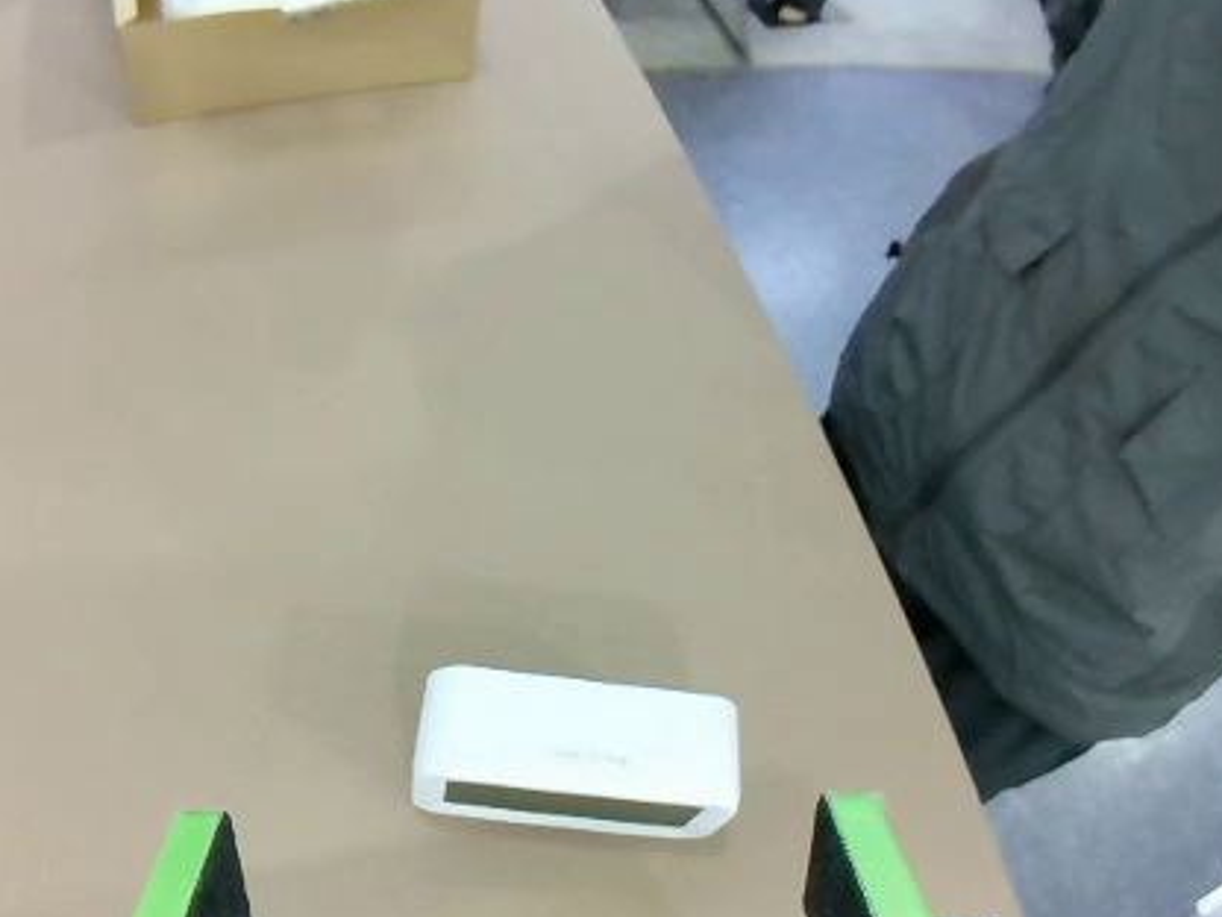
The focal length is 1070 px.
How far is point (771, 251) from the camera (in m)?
1.912
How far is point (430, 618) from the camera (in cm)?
52.3
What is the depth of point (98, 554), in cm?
52.1
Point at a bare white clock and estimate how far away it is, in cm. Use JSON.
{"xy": [577, 750], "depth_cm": 42.4}
